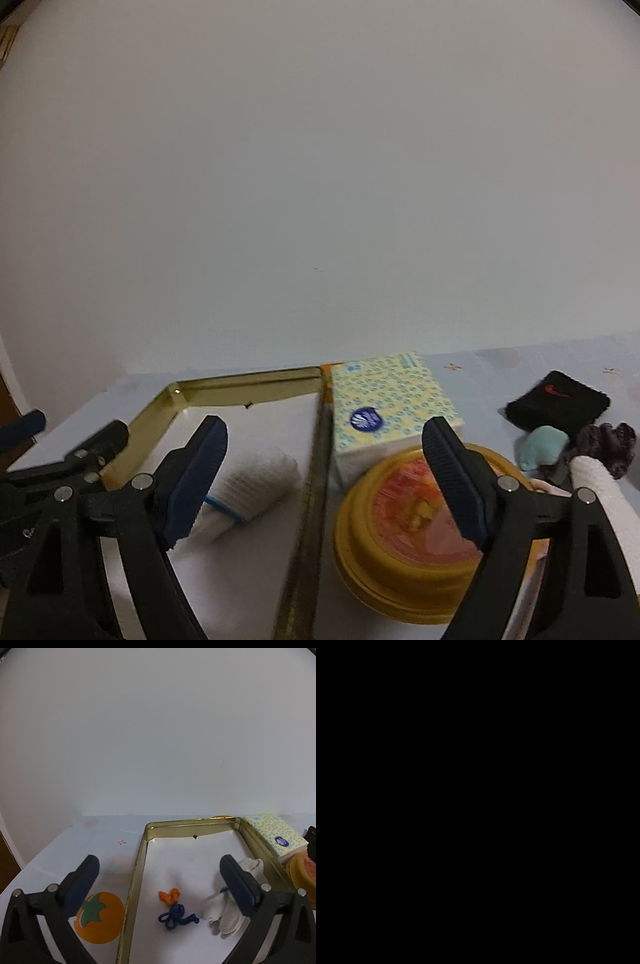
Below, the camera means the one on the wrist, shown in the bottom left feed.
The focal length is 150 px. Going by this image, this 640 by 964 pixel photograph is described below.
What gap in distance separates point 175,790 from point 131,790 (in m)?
0.12

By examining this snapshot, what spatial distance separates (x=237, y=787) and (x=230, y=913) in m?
0.31

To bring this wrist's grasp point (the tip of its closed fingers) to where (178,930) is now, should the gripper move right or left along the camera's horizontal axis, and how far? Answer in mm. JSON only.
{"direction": "right", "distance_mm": 21}

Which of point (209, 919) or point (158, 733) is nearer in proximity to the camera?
point (209, 919)

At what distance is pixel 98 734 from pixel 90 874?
1.204ft

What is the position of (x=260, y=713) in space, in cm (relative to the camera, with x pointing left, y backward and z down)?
(-24.9, -24.8, -23.3)

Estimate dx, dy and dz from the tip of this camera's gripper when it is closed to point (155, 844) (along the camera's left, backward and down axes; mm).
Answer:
(6, -144, 30)

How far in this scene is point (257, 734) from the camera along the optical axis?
275 mm

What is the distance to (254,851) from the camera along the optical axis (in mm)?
205

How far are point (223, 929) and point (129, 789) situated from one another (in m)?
0.37

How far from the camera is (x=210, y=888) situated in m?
0.17

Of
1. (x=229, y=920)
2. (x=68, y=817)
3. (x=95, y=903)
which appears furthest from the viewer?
(x=68, y=817)

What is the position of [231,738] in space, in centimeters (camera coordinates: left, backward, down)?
(-17.2, -29.7, -16.1)

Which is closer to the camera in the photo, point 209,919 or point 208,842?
point 209,919

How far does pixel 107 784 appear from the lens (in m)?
0.40

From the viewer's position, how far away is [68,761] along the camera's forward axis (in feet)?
1.27

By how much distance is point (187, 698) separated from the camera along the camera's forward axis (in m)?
0.28

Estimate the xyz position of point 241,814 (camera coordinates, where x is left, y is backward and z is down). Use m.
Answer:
(-0.232, -0.368, 0.022)

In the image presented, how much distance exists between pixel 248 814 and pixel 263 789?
8.2cm

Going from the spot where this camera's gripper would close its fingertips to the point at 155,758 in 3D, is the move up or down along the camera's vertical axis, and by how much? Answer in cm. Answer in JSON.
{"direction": "up", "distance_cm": 15.7}

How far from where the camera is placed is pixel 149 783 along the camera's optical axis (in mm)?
381

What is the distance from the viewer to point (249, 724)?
26.9 centimetres

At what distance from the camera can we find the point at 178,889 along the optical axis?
0.582 feet

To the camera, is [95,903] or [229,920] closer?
[229,920]

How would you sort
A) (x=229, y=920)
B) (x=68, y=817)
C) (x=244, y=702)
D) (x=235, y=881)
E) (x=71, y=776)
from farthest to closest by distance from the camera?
1. (x=68, y=817)
2. (x=71, y=776)
3. (x=244, y=702)
4. (x=229, y=920)
5. (x=235, y=881)

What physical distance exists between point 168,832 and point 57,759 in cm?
41.9

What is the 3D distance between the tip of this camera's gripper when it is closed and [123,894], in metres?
0.11
